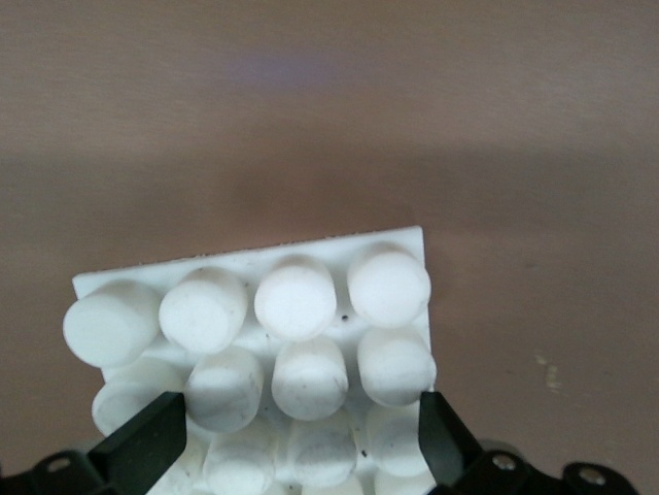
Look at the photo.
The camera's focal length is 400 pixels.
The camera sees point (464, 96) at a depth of 0.14 m.
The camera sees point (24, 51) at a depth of 0.13 m.
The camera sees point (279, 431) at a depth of 0.16 m.
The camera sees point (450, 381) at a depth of 0.17 m.
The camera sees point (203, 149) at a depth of 0.14 m.
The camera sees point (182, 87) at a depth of 0.13 m.
